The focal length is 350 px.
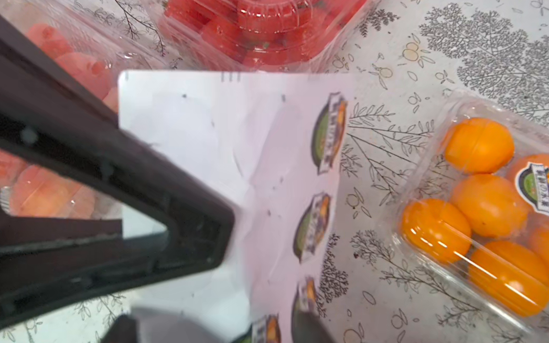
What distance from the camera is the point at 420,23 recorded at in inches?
11.47

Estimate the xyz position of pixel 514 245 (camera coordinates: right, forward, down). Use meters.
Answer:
(0.116, 0.204, 0.033)

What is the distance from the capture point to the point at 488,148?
0.715 feet

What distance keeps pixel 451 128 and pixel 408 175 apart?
0.036 meters

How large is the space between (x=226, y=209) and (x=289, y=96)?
0.097 feet

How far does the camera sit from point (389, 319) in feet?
0.699

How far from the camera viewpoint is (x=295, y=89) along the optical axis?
8.7 centimetres

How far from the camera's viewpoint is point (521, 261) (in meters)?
0.199

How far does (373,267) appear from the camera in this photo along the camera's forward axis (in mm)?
223

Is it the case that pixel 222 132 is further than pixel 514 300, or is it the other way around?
pixel 514 300

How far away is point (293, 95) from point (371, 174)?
167 millimetres

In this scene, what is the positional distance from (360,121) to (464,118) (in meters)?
0.067

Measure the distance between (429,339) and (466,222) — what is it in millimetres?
61

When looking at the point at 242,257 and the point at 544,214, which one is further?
the point at 544,214

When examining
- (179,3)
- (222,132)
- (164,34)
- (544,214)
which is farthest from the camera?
(164,34)

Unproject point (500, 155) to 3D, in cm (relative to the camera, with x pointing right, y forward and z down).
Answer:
(12.1, 21.9, -1.0)

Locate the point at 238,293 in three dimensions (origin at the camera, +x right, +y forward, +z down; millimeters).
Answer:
(-10, 96, 30)

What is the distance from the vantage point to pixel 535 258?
0.202 m

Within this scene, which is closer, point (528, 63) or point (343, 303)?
point (343, 303)

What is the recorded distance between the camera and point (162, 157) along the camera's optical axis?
3.01 inches

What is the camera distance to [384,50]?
281 millimetres

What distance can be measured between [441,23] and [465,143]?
0.118 meters

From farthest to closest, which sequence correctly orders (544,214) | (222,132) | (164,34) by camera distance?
(164,34), (544,214), (222,132)
